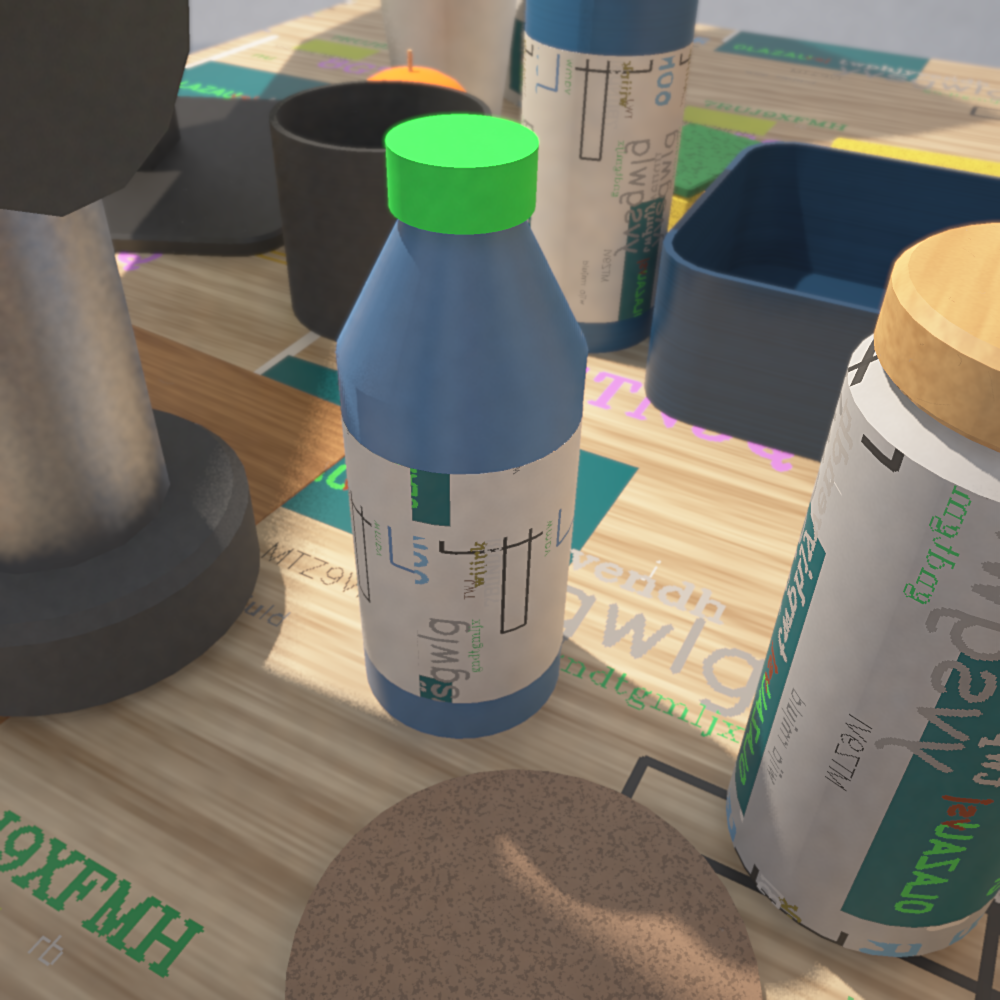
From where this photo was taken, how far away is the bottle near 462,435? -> 0.203 m.
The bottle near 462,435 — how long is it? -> 0.156 m.
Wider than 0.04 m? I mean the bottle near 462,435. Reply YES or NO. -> YES.
